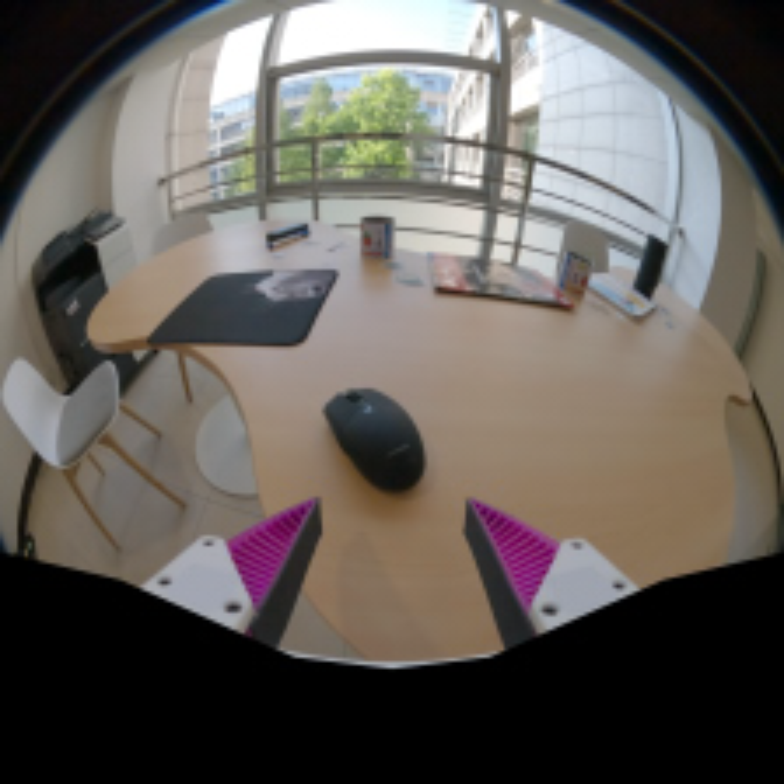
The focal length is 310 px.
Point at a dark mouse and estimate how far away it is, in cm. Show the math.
Position in the image: (372, 428)
Opposite edges: (350, 458), (409, 414)
Apparent span = √((409 − 350)² + (458 − 414)²) = 74 px
Actual span ≈ 5.9 cm
Distance = focal length × actual span / apparent span = 310 × 5.9 / 74 = 24.7 cm
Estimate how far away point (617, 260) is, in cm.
164.0
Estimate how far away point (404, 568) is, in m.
0.189
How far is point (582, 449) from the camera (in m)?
0.267
